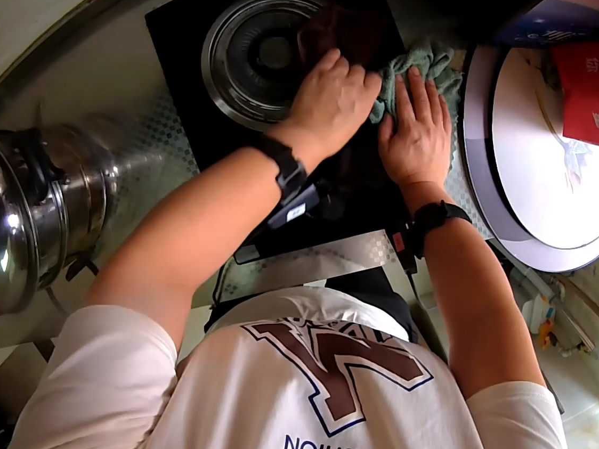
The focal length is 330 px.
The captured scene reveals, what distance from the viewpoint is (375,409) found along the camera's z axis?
18.4 cm

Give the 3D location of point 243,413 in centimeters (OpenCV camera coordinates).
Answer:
(-3.3, 11.3, 17.1)

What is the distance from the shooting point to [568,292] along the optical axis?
0.653m

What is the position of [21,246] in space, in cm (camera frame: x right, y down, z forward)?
(-31.9, 1.1, 27.6)

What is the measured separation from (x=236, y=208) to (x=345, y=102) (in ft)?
0.526

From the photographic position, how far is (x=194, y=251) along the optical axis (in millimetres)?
262

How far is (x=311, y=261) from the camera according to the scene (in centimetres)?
56.8

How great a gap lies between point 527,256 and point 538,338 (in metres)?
0.548

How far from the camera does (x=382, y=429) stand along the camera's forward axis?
17.0 cm

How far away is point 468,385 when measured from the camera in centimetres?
21.9

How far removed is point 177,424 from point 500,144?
49.4 centimetres

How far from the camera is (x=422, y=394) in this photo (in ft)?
0.634

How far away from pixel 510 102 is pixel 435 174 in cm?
17.4

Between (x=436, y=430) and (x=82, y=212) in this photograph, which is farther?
(x=82, y=212)

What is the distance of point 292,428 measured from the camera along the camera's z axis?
0.164 metres

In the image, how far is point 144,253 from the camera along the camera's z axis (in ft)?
0.766

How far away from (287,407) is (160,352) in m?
0.092

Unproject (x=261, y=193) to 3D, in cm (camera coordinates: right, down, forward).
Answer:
(-3.6, -3.0, 30.6)

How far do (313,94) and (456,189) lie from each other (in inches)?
10.22
